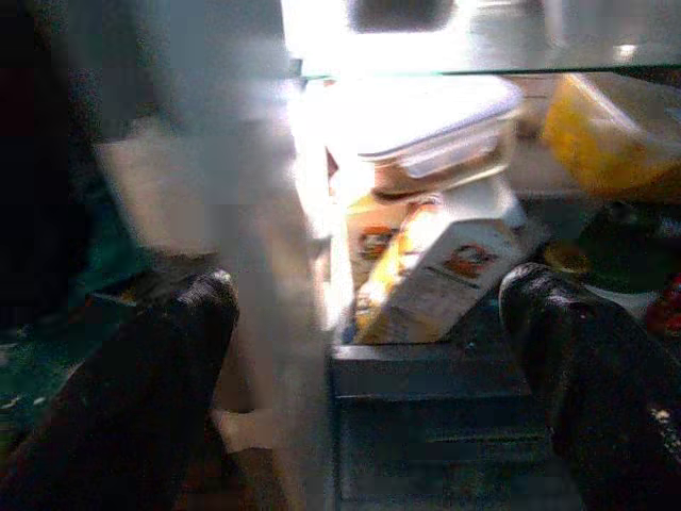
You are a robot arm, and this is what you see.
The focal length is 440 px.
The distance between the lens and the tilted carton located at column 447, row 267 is 33.2 cm.
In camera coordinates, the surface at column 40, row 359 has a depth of 39.2 cm.
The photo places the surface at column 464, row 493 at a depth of 40.0 cm.
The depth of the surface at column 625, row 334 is 6.6 cm.
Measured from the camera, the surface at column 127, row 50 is 10.1 cm away.
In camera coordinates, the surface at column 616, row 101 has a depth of 30.5 cm.
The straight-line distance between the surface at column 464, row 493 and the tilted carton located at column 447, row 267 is 22.6 cm.
